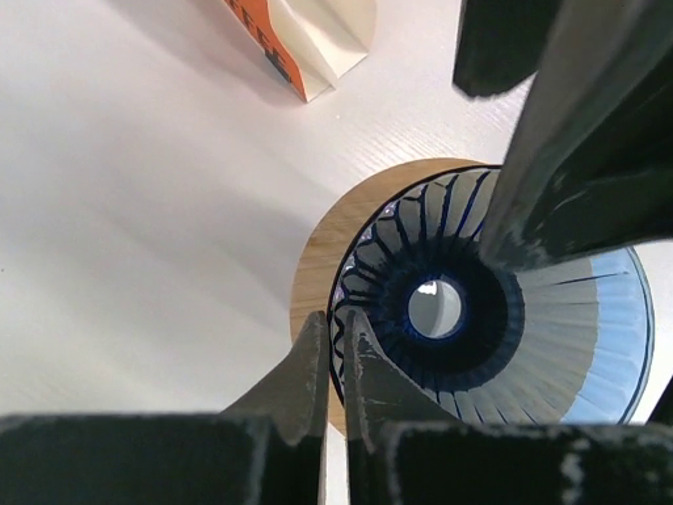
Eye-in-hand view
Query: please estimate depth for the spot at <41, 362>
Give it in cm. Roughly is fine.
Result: 31 cm
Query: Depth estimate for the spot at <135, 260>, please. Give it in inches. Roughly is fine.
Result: 13 in
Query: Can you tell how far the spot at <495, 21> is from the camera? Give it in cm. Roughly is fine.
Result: 11 cm
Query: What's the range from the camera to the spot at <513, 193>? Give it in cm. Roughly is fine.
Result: 8 cm
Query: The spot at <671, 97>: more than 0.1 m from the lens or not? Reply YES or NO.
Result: NO
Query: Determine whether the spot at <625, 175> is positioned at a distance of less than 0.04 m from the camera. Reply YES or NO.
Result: NO
